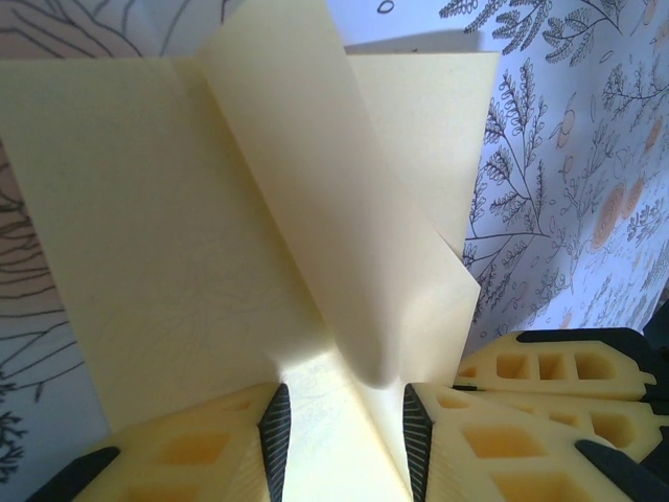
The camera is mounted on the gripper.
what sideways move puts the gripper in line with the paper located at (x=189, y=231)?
left by 1.0 inches

